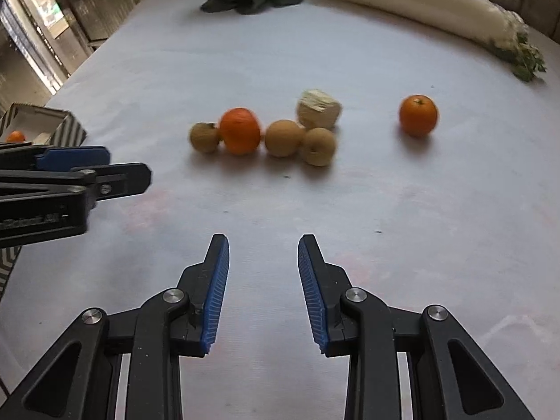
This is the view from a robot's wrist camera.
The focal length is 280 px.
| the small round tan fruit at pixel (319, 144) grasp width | 2.3 cm |
